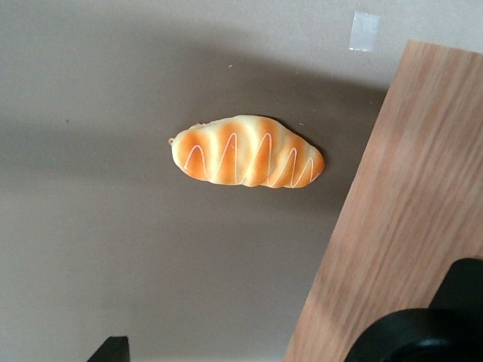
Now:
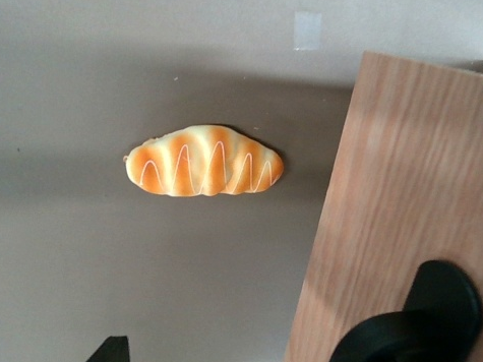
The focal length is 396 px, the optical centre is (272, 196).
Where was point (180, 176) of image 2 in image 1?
[225, 164]
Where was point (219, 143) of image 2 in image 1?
[267, 135]
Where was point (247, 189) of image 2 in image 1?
[287, 184]
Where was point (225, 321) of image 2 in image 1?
[243, 314]
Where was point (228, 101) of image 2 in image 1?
[277, 94]
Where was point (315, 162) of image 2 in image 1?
[353, 163]
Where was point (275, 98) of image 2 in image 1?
[323, 95]
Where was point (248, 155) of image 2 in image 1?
[293, 149]
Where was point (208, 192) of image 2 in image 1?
[249, 183]
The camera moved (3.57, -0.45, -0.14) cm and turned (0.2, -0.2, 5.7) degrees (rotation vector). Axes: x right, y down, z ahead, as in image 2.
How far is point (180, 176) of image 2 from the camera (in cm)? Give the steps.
Match in image 1: (225, 164)
Lens distortion: small
With the camera's turn undone = (225, 164) rotated by (-0.2, 0.2, -5.7) degrees = (224, 170)
Parallax in x = 224 - 180 = 44 px
Pixels from centre = 224 - 272 = -48 px
Depth = (focal length * move right - pixels from centre * move ahead) / parallax = (396 * 3.57 - (-48) * (-0.14)) / 44 = (1413.72 - 6.72) / 44 = 1407 / 44 = 32.0 cm
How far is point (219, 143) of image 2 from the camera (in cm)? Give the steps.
Match in image 1: (267, 135)
Lens distortion: small
With the camera's turn undone = (267, 135) rotated by (-0.2, 0.2, -5.7) degrees = (262, 137)
Parallax in x = 262 - 219 = 43 px
Pixels from centre = 262 - 272 = -10 px
Depth = (focal length * move right - pixels from centre * move ahead) / parallax = (396 * 3.57 - (-10) * (-0.14)) / 43 = (1413.72 - 1.4) / 43 = 1412.32 / 43 = 32.8 cm
